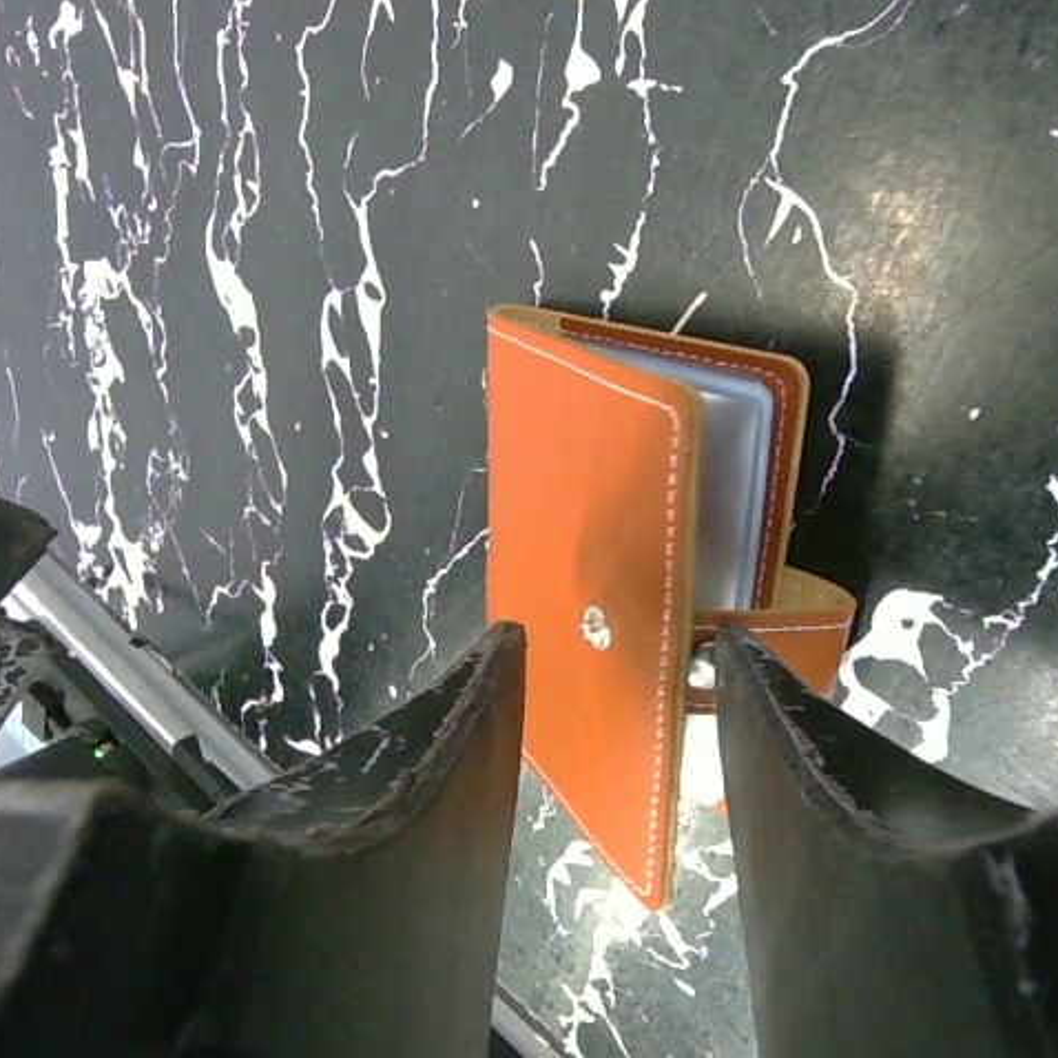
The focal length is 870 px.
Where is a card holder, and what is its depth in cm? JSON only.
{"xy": [592, 437], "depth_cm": 15.0}
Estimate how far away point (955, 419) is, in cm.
14.8
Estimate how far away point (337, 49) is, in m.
0.205
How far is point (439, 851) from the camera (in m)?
0.079
